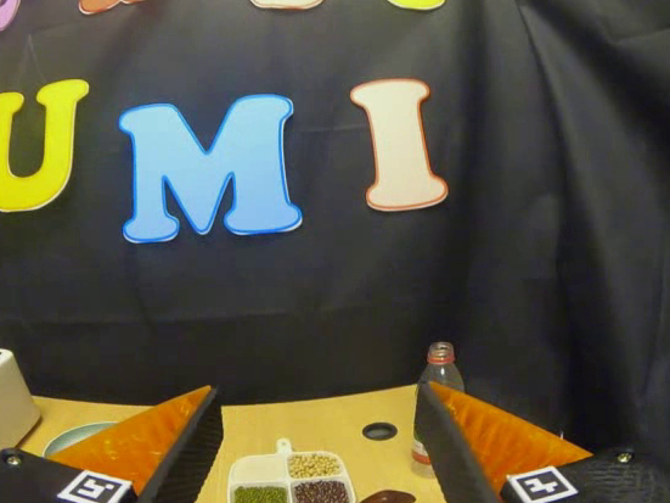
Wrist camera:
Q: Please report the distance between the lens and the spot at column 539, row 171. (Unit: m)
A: 0.712 m.
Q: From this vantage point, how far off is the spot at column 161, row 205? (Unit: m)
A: 0.677 m.
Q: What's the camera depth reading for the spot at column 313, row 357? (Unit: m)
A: 0.732 m.
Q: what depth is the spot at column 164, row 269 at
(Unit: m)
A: 0.683 m.
